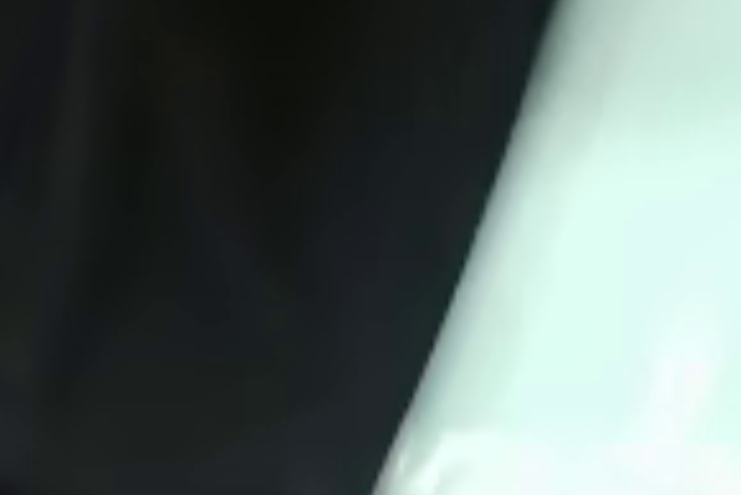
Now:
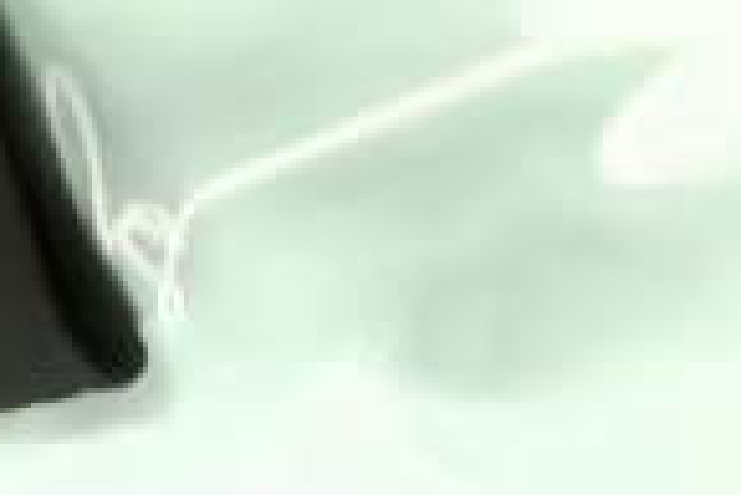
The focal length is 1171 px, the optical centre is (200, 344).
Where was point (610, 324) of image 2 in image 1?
out of view
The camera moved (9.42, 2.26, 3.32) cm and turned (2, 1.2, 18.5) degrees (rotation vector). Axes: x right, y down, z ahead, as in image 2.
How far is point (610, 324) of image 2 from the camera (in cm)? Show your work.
In image 1: out of view, so can't triangulate
Depth by eye ≈ 17.2 cm
